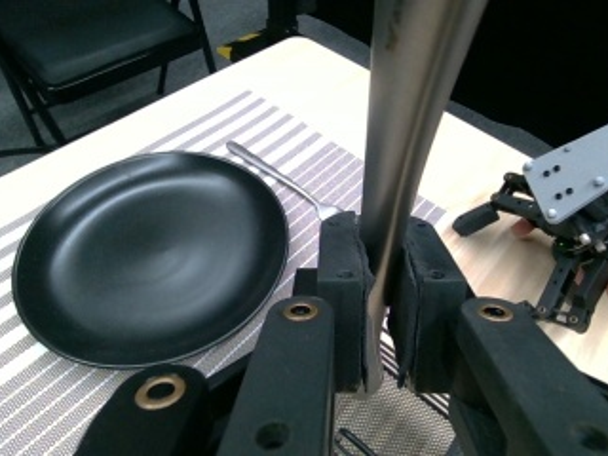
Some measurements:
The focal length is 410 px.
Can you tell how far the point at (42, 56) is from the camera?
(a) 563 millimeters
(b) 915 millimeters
b

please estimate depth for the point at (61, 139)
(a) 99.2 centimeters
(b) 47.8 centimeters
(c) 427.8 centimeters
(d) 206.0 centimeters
a

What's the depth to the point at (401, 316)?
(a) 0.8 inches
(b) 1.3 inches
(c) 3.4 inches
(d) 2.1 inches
c

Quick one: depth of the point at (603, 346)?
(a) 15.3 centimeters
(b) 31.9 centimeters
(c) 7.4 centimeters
b

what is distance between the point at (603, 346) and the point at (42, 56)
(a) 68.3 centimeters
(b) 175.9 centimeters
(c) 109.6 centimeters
c

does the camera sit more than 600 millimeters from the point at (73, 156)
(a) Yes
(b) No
b

